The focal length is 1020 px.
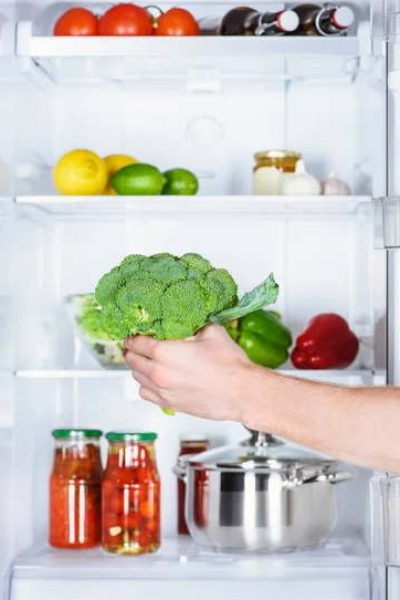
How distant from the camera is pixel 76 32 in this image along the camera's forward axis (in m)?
2.14

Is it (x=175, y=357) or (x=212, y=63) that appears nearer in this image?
(x=175, y=357)

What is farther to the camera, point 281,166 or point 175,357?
point 281,166

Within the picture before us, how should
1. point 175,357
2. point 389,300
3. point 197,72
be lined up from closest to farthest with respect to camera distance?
point 175,357 → point 389,300 → point 197,72

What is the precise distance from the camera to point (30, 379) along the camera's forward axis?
2246 millimetres

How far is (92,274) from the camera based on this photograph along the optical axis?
242 cm

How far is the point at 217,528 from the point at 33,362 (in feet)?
1.85

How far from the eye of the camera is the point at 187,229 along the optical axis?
7.92ft

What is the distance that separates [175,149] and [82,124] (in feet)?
0.75

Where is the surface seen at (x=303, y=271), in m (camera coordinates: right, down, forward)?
(0.24, -0.07, 2.42)

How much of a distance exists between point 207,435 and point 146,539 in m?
0.36

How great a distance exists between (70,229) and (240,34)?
0.62 meters

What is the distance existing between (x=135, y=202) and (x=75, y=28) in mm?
384

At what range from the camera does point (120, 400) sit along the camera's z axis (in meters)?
2.42

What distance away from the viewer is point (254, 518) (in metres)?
1.96

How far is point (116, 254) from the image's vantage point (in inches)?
95.6

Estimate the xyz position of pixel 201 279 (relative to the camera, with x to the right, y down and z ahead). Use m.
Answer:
(0.00, -0.03, 1.29)

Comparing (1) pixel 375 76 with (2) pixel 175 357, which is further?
(1) pixel 375 76

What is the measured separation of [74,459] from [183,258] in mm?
938

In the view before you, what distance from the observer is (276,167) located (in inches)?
87.3

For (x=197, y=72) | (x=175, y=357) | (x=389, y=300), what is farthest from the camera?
(x=197, y=72)

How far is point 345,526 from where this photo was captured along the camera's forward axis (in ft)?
7.74

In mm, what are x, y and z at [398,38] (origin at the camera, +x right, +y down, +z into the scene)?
(297, -392, 1532)
